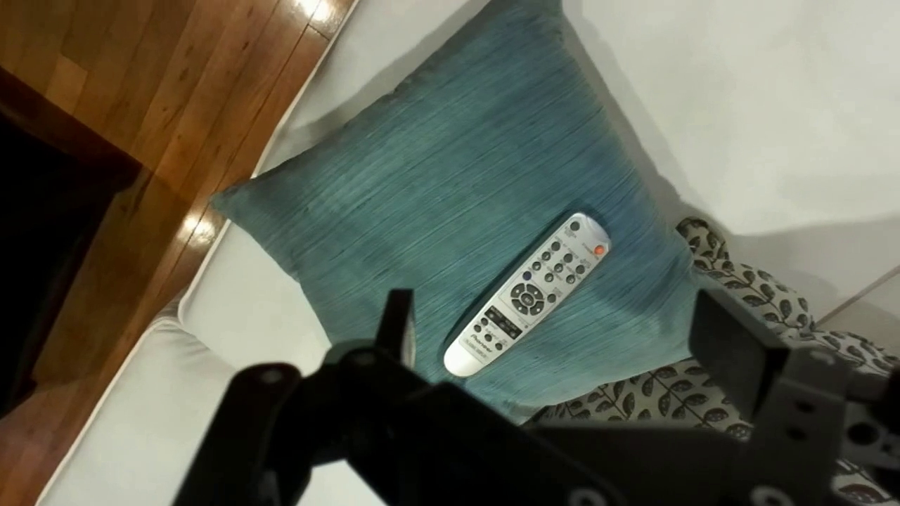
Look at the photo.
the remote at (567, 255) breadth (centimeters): 4.6
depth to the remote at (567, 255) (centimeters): 40.6
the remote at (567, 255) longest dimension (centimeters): 16.8
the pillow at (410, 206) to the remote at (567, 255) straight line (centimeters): 12.9
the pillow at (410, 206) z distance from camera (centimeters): 41.0
